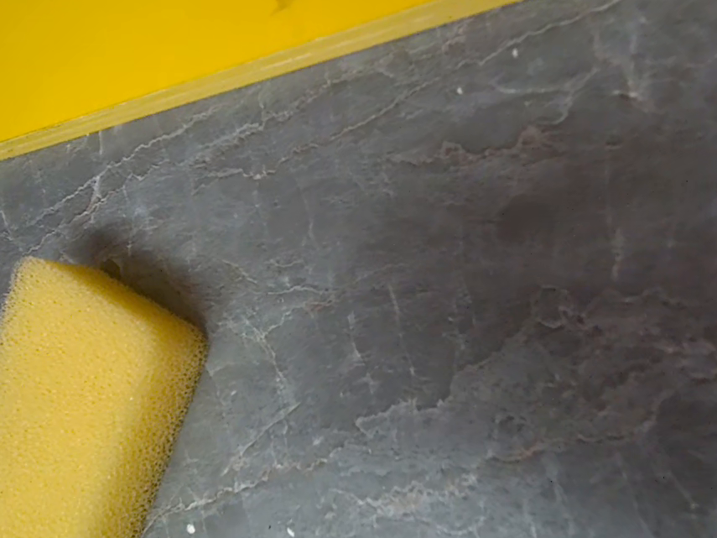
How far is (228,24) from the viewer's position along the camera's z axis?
0.632 feet

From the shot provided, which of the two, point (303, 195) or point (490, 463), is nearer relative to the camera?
point (490, 463)

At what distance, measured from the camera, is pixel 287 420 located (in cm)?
18.0

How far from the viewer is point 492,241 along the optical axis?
6.31 inches

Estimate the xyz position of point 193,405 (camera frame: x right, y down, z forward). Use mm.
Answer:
(-57, 44, 195)

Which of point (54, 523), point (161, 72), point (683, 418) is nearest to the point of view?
point (683, 418)

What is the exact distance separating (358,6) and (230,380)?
119 mm

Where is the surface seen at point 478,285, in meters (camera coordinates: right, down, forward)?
(0.034, 0.004, 0.161)

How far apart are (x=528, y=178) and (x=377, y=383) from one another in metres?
0.071

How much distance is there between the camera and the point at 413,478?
0.531 ft

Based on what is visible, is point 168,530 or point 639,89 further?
point 168,530

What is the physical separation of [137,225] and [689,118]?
0.604 feet

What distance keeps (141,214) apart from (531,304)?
0.146 m

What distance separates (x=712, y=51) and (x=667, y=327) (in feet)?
0.218

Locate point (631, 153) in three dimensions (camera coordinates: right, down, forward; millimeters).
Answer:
(72, -28, 148)

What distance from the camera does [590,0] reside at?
15.7cm

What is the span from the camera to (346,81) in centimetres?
18.5

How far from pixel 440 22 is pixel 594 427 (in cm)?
11.7

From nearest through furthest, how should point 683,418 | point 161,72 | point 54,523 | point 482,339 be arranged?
point 683,418 → point 482,339 → point 54,523 → point 161,72

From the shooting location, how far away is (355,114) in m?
0.182

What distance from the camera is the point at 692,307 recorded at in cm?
13.9

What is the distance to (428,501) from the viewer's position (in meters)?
0.159
